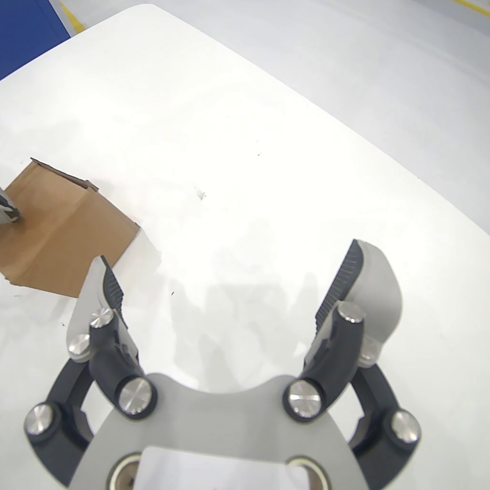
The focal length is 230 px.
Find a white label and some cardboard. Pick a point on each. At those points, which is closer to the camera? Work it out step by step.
White label: pixel (170, 476), depth: about 4.3 cm
Cardboard: pixel (68, 225), depth: about 15.6 cm
Compare the depths: 4.3 < 15.6
Closer: white label
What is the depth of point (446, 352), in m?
0.16
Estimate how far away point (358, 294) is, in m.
0.07
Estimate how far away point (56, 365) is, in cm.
19.5
